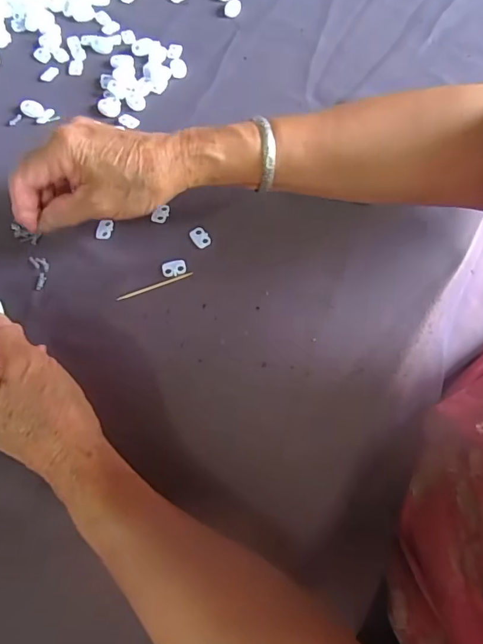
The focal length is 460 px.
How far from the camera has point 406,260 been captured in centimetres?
36.5

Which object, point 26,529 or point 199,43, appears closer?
point 26,529

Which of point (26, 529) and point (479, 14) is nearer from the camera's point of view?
point (26, 529)

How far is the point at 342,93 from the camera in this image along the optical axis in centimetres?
44.5

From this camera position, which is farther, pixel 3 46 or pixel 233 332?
pixel 3 46

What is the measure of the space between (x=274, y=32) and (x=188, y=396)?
393mm

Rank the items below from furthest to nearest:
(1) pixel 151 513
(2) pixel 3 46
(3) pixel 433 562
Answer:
(2) pixel 3 46, (3) pixel 433 562, (1) pixel 151 513

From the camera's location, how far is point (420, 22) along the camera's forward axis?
1.558 feet

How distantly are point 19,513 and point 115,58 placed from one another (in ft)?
1.366

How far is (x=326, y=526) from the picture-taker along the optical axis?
11.70 inches

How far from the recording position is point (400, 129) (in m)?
0.301

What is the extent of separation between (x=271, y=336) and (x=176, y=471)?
0.381 ft

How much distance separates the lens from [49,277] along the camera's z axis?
367 millimetres

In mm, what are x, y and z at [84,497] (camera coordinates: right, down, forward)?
(-84, 93, 251)

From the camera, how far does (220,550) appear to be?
10.42 inches

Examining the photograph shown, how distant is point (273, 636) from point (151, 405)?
15.3cm

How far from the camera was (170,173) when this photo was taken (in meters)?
0.310

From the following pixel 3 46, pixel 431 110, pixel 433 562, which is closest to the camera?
pixel 431 110

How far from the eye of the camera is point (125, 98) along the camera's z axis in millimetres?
437

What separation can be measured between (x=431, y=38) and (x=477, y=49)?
50 millimetres

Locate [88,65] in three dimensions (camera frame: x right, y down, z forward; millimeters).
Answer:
(-155, -263, 459)

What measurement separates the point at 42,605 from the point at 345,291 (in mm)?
291

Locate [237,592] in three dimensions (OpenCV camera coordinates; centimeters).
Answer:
(-0.2, 14.1, 24.7)
